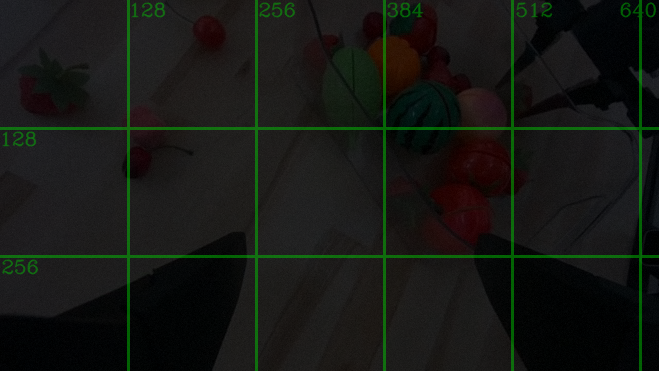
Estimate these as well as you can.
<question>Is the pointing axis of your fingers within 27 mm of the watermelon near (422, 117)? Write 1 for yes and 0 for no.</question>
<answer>0</answer>
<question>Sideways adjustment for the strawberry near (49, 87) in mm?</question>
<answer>Left: 204 mm.</answer>
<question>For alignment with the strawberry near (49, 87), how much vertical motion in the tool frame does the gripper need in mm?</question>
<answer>Up: 45 mm.</answer>
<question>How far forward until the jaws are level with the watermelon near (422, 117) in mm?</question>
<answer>173 mm.</answer>
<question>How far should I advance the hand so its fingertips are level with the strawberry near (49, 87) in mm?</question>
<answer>138 mm.</answer>
